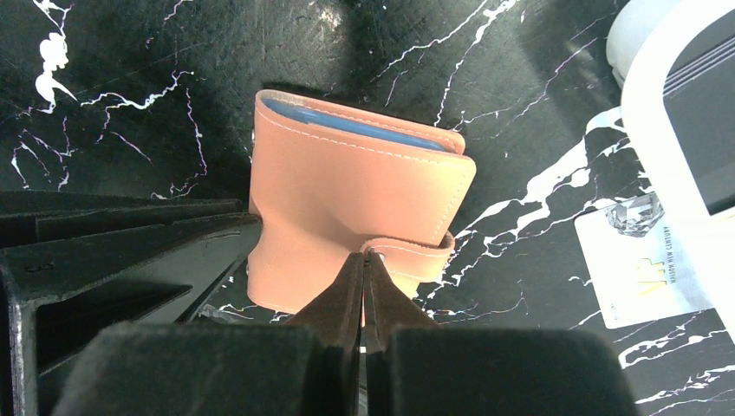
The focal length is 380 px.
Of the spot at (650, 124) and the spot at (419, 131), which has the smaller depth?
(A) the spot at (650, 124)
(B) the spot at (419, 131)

(A) the spot at (650, 124)

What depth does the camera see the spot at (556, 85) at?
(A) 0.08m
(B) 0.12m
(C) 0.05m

(B) 0.12m

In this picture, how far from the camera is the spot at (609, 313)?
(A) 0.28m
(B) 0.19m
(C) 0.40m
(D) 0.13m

(B) 0.19m

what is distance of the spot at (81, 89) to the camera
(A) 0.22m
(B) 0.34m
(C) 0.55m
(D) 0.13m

(D) 0.13m

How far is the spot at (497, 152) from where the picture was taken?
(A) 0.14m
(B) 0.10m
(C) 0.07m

(A) 0.14m

